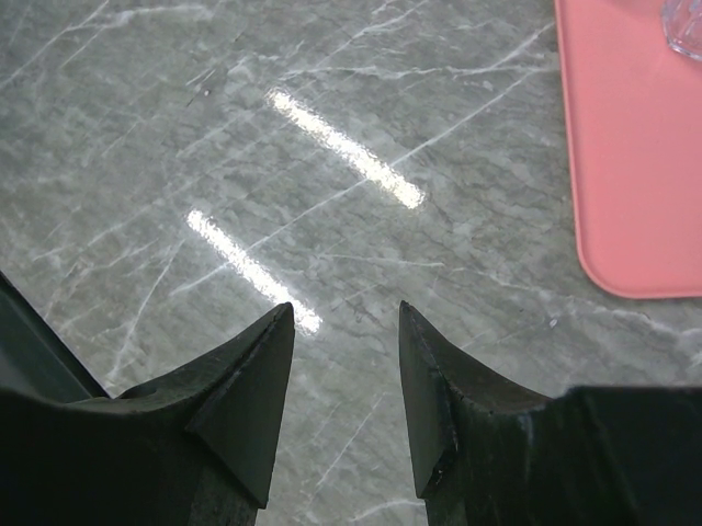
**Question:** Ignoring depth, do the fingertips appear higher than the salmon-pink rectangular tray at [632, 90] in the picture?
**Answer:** No.

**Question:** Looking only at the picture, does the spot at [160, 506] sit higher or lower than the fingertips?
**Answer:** The spot at [160, 506] is lower in the picture.

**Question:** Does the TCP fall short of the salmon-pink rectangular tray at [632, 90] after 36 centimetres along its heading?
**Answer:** no

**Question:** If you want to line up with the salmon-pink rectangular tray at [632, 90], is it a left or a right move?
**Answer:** Right, no doubt.

